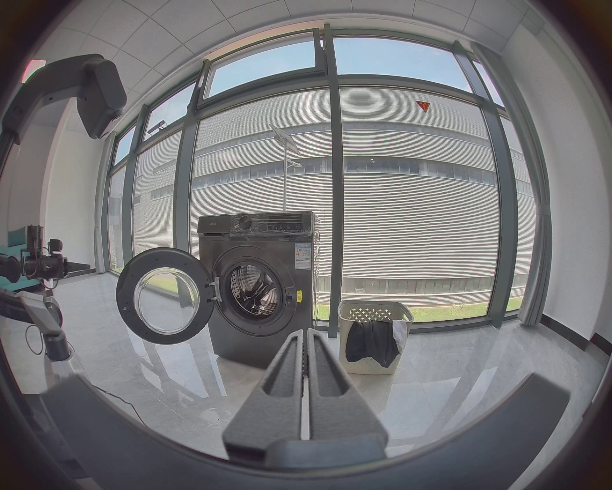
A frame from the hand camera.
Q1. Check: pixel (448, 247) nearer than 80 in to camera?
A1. yes

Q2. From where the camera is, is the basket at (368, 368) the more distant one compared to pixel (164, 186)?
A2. no

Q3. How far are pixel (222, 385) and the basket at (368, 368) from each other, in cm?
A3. 75.3 cm

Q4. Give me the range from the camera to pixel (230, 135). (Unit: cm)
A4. 131.1 cm

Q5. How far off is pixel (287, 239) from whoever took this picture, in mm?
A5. 681 mm

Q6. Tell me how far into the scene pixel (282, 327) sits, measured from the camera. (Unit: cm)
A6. 72.4 cm

